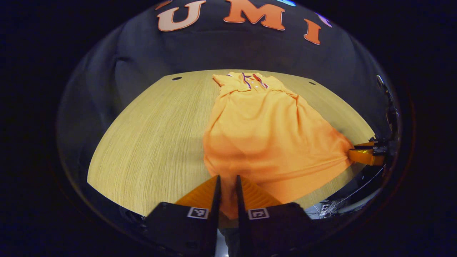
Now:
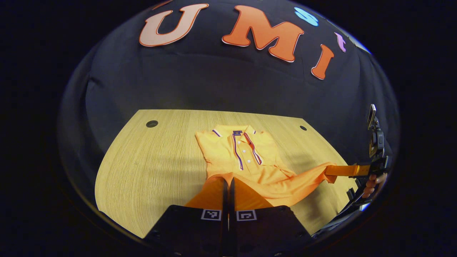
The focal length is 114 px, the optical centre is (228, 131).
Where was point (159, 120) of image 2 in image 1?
[182, 76]
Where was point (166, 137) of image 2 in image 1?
[190, 83]
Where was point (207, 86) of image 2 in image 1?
[220, 51]
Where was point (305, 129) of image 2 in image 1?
[314, 84]
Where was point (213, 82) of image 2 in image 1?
[224, 48]
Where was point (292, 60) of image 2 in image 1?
[283, 28]
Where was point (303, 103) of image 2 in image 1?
[306, 63]
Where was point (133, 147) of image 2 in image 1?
[162, 91]
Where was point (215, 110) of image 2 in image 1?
[229, 70]
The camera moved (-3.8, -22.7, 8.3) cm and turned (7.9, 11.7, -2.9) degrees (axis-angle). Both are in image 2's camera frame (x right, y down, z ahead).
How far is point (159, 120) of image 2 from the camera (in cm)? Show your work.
Match in image 1: (182, 76)
Lens distortion: too large to triangulate
Estimated depth ≈ 44.7 cm
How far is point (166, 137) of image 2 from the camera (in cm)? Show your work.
Match in image 1: (190, 83)
Lens distortion: too large to triangulate
Estimated depth ≈ 37.3 cm
